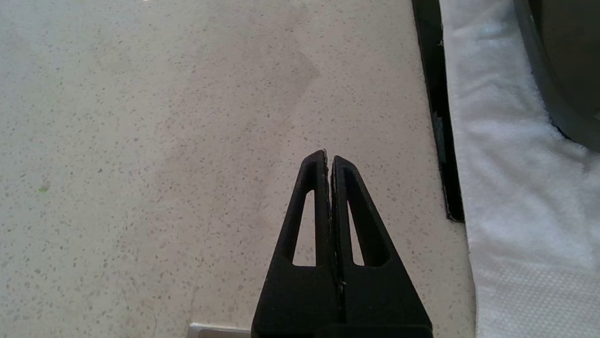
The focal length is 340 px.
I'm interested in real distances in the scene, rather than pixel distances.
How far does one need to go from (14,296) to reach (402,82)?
1.394 feet

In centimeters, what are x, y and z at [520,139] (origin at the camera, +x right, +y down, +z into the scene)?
(22.1, -2.9, 34.4)

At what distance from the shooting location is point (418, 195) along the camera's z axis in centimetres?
32.1

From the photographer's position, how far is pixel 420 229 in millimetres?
303

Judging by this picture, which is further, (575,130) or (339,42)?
(339,42)

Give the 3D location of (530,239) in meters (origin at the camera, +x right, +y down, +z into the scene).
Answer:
(0.199, 0.061, 0.294)

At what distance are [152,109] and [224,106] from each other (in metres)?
0.08

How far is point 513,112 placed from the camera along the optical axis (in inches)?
14.15

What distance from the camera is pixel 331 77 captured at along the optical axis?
39.8cm

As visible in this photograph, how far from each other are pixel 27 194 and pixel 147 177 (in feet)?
0.36

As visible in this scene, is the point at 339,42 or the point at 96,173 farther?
the point at 339,42

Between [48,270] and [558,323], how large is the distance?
1.349 feet

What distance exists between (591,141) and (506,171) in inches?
2.79

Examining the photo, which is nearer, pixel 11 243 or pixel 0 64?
pixel 11 243

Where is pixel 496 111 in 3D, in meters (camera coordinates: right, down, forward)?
(0.207, -0.060, 0.362)

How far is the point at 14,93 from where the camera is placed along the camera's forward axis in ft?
1.21

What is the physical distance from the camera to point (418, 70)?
16.19 inches

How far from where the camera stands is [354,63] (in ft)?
1.36

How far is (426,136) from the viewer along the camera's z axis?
0.36m

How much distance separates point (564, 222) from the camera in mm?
301

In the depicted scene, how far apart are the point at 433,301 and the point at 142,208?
0.26 meters
